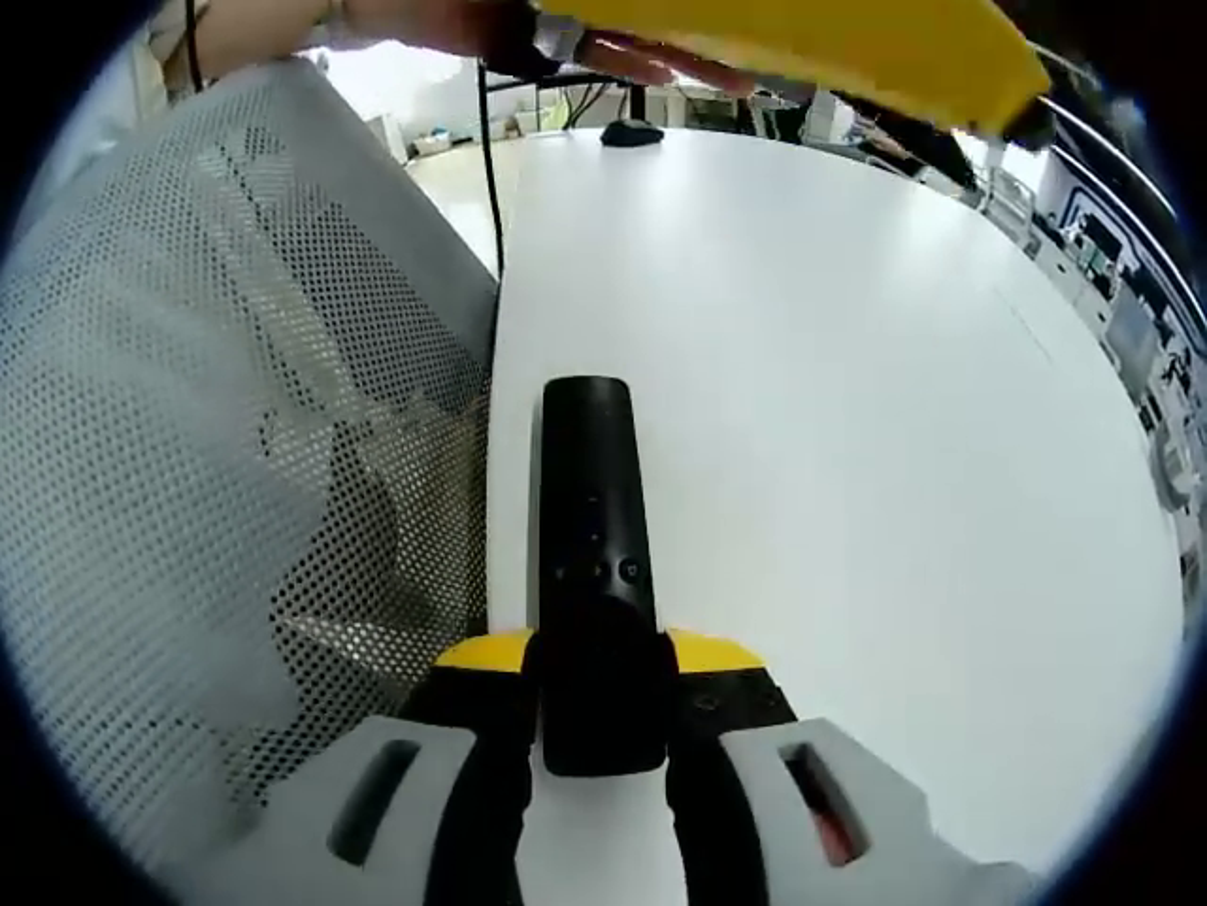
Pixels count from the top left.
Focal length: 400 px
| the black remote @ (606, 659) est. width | 4 cm |
